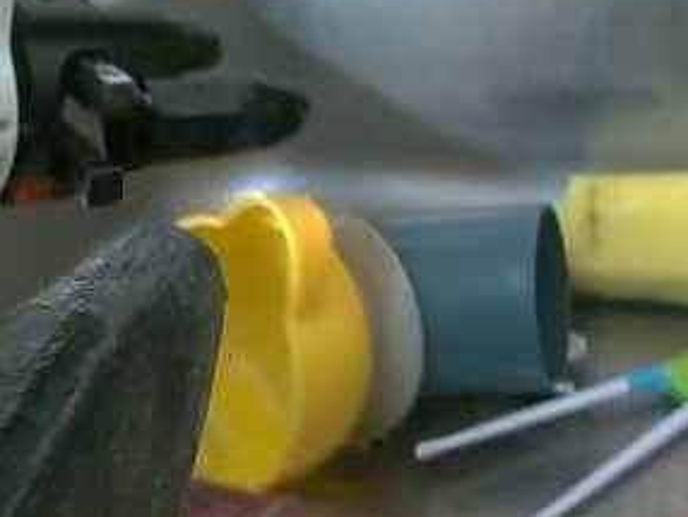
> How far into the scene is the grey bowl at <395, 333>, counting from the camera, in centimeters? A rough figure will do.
38 cm.
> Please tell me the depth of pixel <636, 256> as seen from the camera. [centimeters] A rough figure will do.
43 cm.
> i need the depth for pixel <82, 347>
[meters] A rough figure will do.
0.07 m.
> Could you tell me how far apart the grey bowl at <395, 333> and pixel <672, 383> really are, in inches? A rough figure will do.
5 in.
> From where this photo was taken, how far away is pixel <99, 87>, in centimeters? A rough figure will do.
26 cm.
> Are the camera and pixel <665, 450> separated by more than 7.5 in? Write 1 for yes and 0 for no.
1
